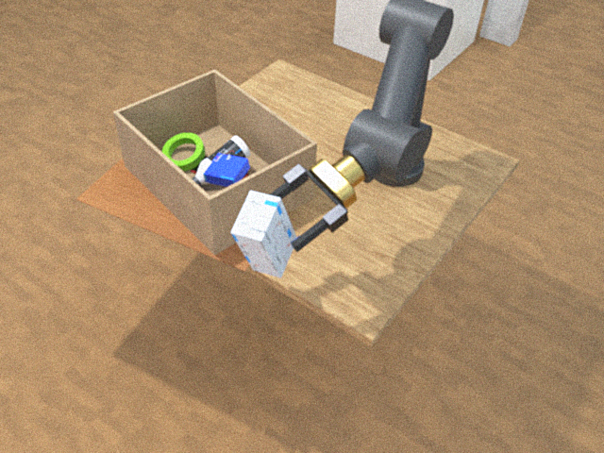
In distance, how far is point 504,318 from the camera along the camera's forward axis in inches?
82.74

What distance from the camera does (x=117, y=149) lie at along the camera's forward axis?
104.13 inches

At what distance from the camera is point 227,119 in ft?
5.64

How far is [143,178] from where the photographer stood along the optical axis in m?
1.57

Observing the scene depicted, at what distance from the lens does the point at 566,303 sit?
2.15 m

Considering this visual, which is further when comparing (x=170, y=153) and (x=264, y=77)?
(x=264, y=77)

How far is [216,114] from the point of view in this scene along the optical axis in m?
1.75

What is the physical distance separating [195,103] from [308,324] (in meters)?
0.80

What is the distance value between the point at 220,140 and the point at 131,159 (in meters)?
0.26

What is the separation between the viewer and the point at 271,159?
1640mm

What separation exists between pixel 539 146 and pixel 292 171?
5.958 ft

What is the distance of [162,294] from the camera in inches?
83.37

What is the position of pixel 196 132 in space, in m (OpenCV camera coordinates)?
(-0.288, -0.256, 1.740)

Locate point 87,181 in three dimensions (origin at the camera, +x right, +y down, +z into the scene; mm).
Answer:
(-848, -177, 2499)

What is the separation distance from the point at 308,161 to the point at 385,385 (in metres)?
0.79

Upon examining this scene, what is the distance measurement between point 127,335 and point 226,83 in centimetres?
87.3

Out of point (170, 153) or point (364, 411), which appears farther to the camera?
point (364, 411)

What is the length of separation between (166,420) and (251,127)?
857mm

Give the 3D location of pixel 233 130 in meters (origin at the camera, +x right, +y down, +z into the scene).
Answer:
(-0.185, -0.259, 1.725)

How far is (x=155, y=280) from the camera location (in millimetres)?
2159
